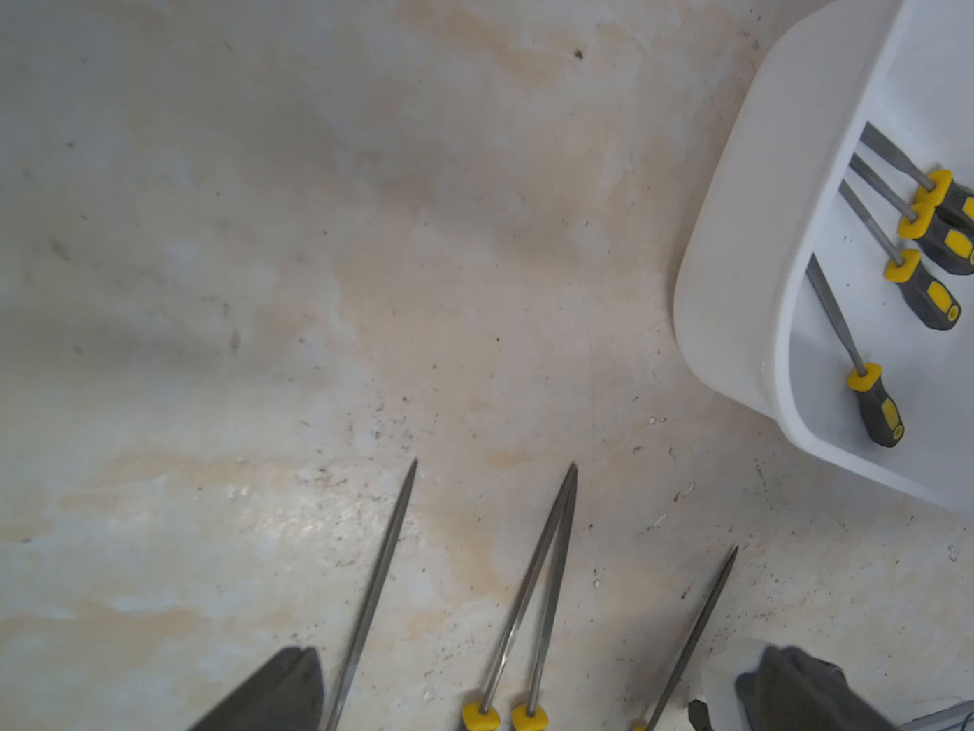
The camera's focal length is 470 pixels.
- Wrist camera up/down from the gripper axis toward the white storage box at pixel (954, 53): Up.
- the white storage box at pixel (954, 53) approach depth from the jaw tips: 6 inches.
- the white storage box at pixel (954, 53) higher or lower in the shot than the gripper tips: Higher.
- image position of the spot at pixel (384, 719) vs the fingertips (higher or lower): Lower.
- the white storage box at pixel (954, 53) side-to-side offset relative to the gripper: Right 7 inches.
